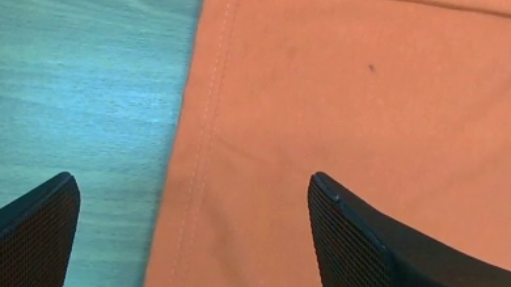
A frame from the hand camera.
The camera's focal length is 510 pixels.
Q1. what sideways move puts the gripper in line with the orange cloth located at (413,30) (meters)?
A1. 0.107 right

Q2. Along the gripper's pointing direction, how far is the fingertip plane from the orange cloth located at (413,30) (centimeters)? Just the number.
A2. 11.5

